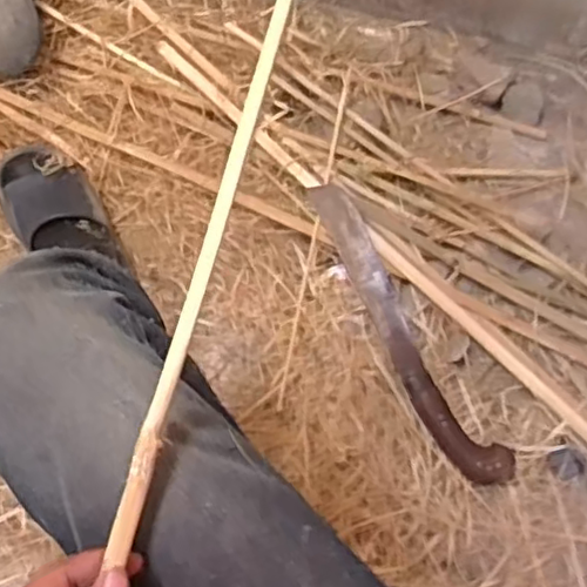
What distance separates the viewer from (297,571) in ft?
1.360

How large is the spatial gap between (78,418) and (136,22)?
822mm

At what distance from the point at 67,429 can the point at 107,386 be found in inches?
1.20

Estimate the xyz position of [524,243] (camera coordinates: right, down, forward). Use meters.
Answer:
(0.286, -0.066, 0.985)

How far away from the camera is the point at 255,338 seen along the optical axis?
918mm

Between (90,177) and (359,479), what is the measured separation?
51.4cm

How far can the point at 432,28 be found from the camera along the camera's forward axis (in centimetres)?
113.3

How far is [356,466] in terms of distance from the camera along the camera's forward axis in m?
0.851

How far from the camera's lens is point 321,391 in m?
0.882

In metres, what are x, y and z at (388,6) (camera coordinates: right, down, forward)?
(0.137, -0.440, 1.132)

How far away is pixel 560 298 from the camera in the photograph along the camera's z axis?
0.979m

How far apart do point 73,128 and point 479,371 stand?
0.609m

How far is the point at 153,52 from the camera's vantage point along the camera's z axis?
1031 mm

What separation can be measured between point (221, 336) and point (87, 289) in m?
0.515

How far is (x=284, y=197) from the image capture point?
0.966 metres

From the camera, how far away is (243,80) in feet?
3.399

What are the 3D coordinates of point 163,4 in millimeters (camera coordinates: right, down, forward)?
(-201, -442, 1077)
